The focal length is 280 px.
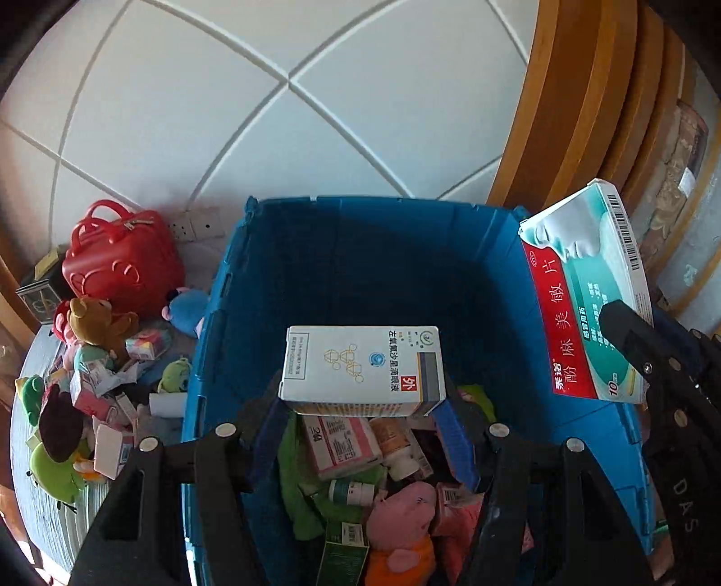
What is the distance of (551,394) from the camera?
11.11 inches

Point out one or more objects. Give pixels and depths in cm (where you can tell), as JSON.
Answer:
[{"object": "flat red-and-teal cardboard medicine box", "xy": [586, 293]}, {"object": "small white eye-drop carton", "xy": [363, 365], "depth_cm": 8.9}, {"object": "deep blue folding crate", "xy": [361, 271], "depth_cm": 42.7}]

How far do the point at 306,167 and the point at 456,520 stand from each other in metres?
0.645

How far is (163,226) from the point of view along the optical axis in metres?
0.437

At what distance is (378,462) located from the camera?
12.66 inches

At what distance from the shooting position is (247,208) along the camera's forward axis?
0.294 metres

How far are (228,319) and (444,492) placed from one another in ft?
1.129

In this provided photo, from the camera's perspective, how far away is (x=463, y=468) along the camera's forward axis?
0.215 ft

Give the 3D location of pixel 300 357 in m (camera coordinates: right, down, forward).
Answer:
(-0.020, 0.018, 0.090)

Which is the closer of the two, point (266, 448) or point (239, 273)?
point (266, 448)

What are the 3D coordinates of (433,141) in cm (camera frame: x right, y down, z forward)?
(14.8, -32.5, 47.1)

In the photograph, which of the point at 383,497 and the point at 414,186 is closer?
the point at 383,497

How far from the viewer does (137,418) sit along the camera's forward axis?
33.4 cm

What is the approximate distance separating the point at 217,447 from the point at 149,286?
1.739 feet

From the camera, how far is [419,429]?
394 mm

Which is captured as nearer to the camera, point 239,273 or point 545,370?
point 239,273

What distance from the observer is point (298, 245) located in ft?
1.244

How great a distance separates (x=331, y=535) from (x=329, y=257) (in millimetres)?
381
